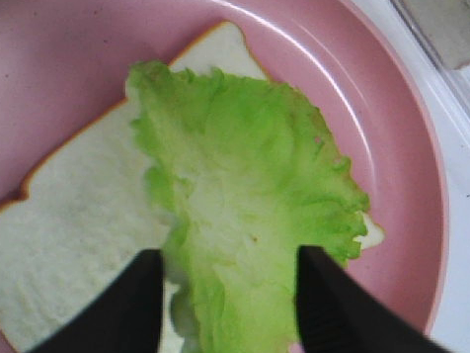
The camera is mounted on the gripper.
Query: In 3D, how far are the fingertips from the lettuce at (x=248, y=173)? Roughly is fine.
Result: From the fingertips, the distance to the lettuce at (x=248, y=173) comes to 66 millimeters.
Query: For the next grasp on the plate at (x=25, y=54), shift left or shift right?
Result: In the photo, the plate at (x=25, y=54) is found to the left of the gripper.
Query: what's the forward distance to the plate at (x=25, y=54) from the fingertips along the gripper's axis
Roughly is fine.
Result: Projected onto the approach axis, the distance from the fingertips to the plate at (x=25, y=54) comes to 80 millimeters.
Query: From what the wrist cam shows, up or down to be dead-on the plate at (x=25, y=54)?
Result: In my own camera frame, to point at the plate at (x=25, y=54) I have to go up.
